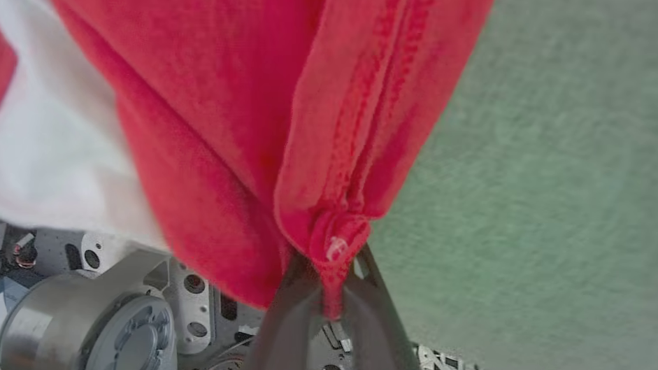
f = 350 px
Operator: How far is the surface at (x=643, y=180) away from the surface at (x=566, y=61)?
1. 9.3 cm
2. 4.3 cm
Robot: 2
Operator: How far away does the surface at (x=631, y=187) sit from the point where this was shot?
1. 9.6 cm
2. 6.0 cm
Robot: 1
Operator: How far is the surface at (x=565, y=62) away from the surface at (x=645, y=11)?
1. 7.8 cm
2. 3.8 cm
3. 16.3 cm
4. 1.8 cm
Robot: 4
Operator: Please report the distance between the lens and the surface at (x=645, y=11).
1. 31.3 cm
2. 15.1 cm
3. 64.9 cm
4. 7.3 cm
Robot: 4
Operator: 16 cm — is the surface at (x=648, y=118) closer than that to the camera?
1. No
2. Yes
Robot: 2
